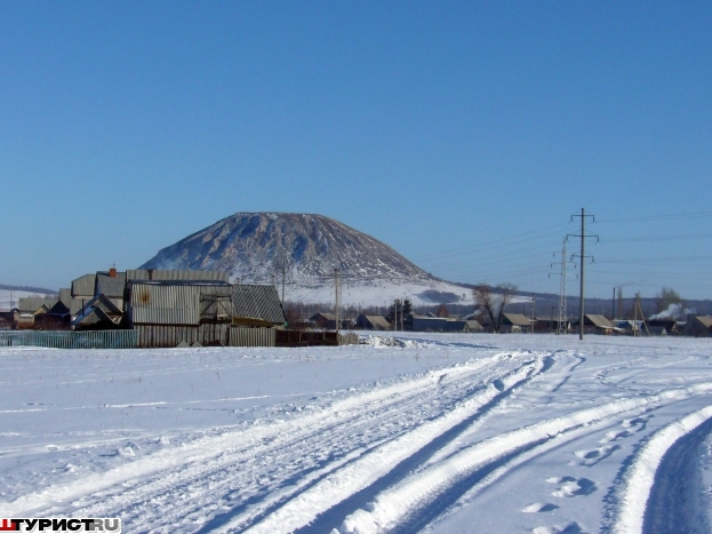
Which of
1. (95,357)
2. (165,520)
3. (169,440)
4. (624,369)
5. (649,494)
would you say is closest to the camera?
(165,520)

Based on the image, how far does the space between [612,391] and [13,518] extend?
570 inches

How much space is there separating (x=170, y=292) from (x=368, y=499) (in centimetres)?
4735

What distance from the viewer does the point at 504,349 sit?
43801 millimetres

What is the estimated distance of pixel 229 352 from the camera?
3890 cm

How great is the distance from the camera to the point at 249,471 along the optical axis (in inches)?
349

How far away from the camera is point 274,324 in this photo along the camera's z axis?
6049cm

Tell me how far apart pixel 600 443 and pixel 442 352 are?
27.9 metres

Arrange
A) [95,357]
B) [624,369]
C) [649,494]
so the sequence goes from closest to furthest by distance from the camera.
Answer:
[649,494]
[624,369]
[95,357]

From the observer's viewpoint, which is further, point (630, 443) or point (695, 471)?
point (630, 443)

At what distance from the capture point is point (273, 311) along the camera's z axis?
6112 cm

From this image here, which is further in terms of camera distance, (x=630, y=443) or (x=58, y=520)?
(x=630, y=443)

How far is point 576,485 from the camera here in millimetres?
8345

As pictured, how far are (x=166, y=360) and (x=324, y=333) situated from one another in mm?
24467

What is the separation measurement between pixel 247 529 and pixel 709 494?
4.94 meters

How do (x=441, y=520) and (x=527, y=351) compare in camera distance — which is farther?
(x=527, y=351)

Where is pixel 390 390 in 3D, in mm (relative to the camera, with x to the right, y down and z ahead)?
(814, 2932, 17663)

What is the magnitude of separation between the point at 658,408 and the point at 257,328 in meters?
39.7

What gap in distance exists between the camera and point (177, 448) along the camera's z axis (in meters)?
9.99

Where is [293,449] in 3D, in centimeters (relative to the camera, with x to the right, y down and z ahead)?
(-86, 251, 1023)

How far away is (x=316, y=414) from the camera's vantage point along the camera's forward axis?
13.4 meters

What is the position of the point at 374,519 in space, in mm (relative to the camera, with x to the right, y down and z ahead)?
(167, 2313, 6815)

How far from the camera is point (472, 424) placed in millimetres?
12305
